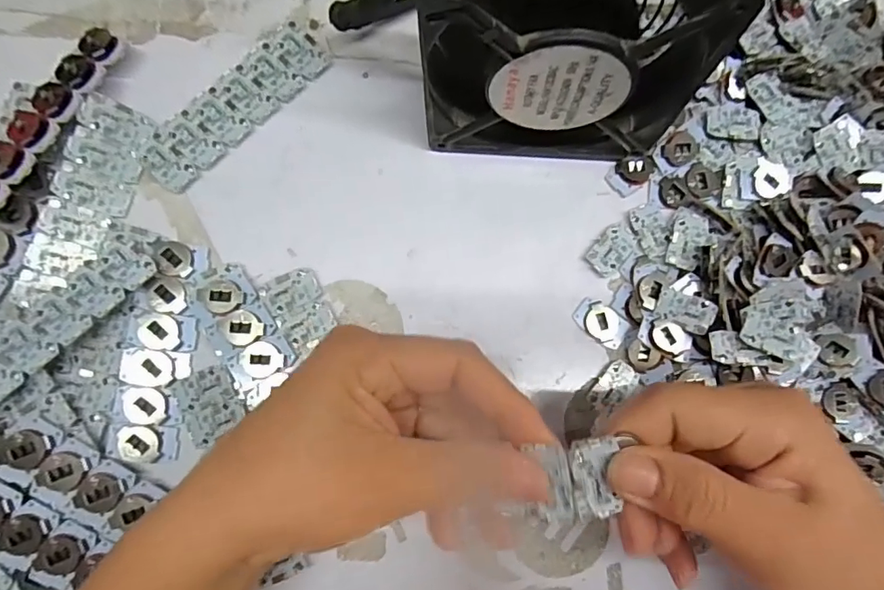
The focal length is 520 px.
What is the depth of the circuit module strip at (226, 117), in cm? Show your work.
Edge pixels: (150, 176), (316, 31)
Real size ≈ 11.5 cm
Size in pixels = sqrt((316 - 150)^2 + (176 - 31)^2) = 220 px
Depth = focal length * real size / size in pixels = 520 * 11.5 / 220 = 27.2 cm
